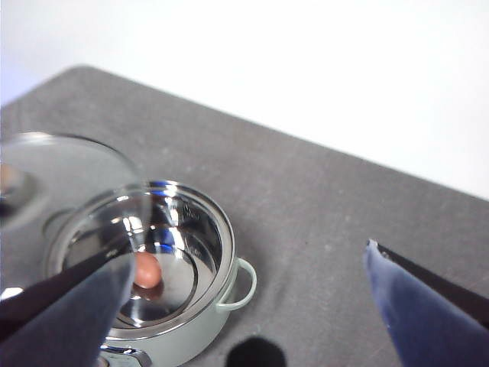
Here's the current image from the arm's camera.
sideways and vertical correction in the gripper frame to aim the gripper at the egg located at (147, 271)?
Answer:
left: 5.5 in; down: 8.2 in
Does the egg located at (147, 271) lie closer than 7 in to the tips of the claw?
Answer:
nope
